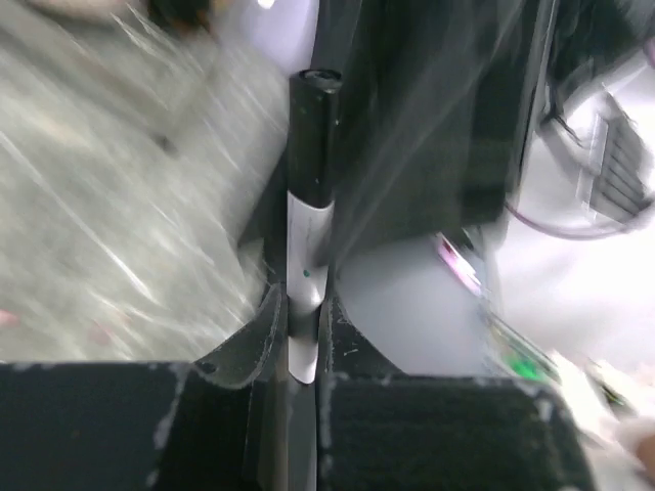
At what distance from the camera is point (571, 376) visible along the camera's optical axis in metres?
0.90

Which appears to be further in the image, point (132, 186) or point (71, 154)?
point (132, 186)

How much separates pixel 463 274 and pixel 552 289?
0.62 m

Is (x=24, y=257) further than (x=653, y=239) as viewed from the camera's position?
No

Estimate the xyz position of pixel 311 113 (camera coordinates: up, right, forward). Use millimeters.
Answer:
(29, -3, 86)

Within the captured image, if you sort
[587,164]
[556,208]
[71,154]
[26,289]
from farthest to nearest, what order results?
[556,208] > [587,164] > [71,154] > [26,289]

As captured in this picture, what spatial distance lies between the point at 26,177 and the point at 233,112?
0.30 m

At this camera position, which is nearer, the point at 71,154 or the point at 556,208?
the point at 71,154

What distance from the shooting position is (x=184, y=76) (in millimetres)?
541

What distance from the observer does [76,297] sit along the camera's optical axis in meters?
0.34

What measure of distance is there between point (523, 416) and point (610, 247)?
1356 mm

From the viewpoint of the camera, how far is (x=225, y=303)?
1.452 ft

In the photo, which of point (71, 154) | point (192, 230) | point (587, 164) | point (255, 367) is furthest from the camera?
point (587, 164)

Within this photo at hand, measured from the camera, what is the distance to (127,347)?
1.166 feet

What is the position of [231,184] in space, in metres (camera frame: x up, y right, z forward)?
(0.083, -0.123, 0.522)

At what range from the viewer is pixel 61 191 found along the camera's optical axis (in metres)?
0.37

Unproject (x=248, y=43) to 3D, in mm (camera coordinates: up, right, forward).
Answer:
(350, -133, 681)

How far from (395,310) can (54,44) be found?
1.840ft

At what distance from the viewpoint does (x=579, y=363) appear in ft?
3.06

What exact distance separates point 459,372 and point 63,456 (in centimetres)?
74.4

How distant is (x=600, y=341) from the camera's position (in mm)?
1451

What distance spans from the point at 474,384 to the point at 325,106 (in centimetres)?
6.7

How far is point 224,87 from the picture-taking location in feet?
1.95
